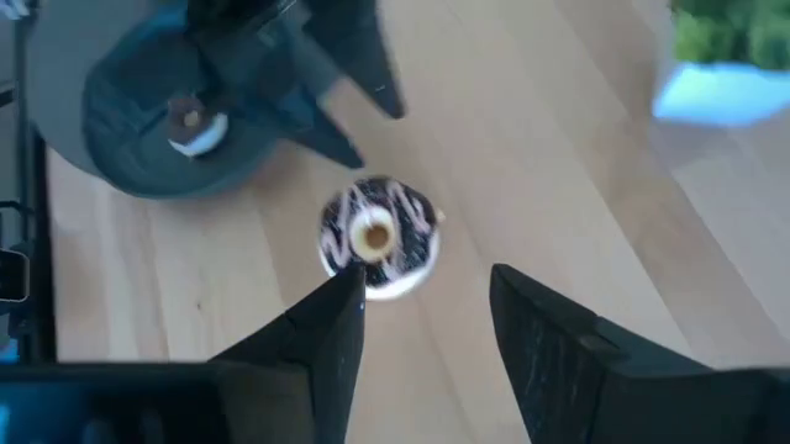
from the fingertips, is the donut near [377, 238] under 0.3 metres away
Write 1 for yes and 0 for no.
1
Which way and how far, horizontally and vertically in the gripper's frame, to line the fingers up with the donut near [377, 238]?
left 0.022 metres and down 0.048 metres
